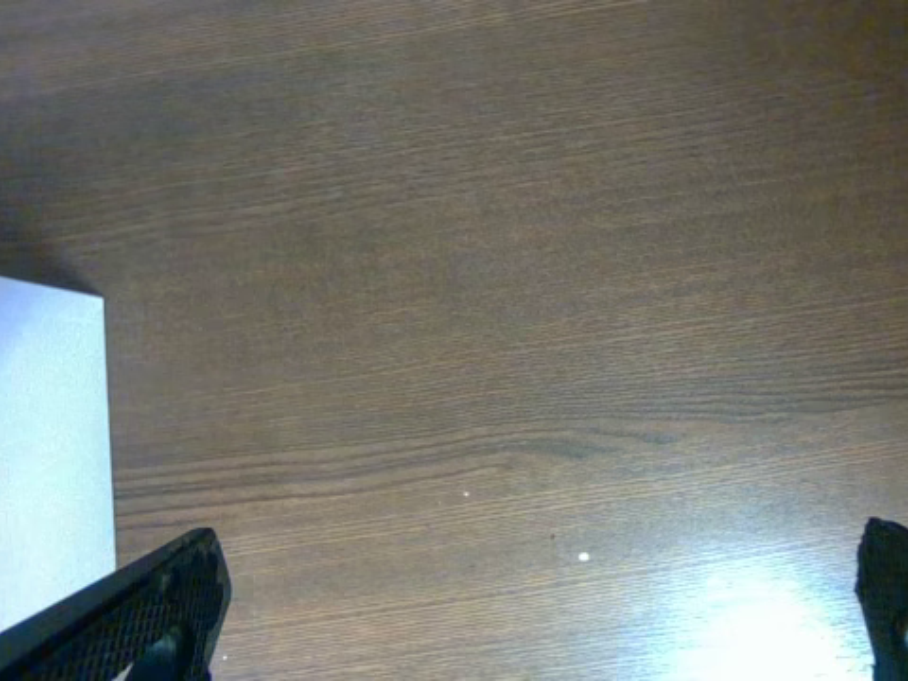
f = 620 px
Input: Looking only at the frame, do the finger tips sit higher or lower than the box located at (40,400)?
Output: Lower
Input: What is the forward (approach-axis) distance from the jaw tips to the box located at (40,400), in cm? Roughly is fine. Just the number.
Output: 19
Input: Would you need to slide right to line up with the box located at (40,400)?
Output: No
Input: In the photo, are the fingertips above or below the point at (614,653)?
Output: Above
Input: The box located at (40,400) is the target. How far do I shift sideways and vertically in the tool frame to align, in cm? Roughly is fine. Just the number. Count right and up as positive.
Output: (-25, -9)
